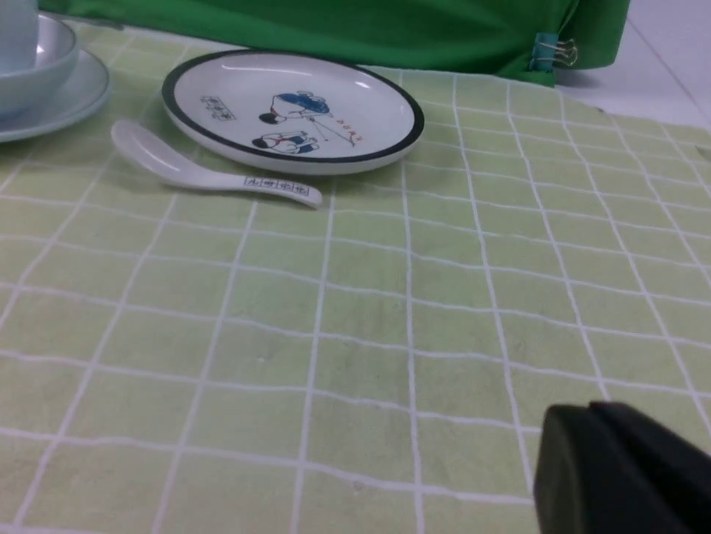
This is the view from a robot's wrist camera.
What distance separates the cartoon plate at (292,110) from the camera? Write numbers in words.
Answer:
twenty inches
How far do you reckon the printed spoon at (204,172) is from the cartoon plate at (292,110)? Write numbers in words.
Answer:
four inches
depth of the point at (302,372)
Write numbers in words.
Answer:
twelve inches
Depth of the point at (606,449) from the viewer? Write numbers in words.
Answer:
three inches
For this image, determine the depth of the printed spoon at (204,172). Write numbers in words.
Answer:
seventeen inches
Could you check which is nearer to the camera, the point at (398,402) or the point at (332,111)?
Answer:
the point at (398,402)
